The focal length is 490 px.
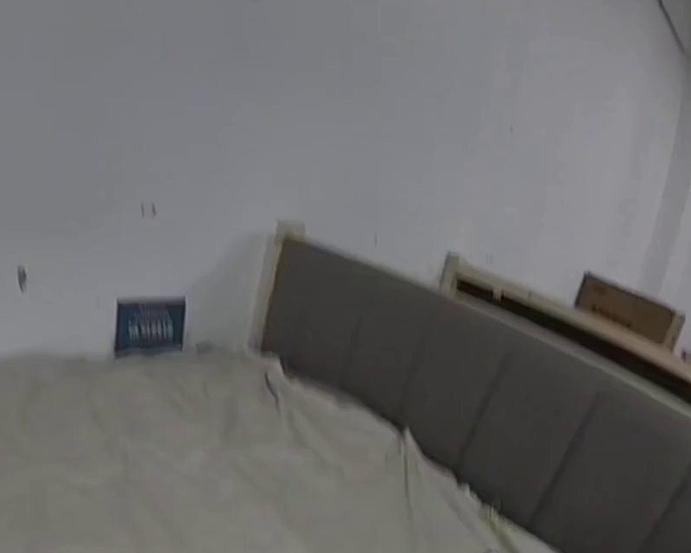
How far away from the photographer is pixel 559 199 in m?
2.335

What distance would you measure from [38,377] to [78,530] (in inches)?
17.81

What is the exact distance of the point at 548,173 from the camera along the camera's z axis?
86.12 inches

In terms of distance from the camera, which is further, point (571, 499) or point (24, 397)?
point (24, 397)

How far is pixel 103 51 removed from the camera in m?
0.872

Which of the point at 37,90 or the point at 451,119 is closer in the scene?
the point at 37,90

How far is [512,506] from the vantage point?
669 mm

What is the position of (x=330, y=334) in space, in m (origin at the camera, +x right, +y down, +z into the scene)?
(-0.031, 0.120, 1.016)

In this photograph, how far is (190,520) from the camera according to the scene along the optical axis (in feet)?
1.725

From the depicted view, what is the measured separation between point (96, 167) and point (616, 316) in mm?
2853

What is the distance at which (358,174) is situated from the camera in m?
1.428

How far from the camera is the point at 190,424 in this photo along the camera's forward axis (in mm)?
752

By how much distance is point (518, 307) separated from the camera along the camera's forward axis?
168.2 centimetres

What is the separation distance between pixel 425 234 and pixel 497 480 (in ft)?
3.644

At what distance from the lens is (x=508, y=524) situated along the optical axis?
0.645 meters

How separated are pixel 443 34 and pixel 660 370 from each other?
1.224m

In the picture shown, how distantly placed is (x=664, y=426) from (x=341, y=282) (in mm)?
657

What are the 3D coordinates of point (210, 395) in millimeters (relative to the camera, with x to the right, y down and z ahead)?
(-254, 219, 875)

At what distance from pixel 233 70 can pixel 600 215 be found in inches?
95.19

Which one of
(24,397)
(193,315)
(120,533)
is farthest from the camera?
(193,315)

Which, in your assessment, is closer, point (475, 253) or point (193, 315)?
point (193, 315)

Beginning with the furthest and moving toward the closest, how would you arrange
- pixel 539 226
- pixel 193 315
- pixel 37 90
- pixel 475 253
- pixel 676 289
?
pixel 676 289
pixel 539 226
pixel 475 253
pixel 193 315
pixel 37 90

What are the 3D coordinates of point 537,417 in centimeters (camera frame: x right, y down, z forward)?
(28.8, 19.1, 67.3)
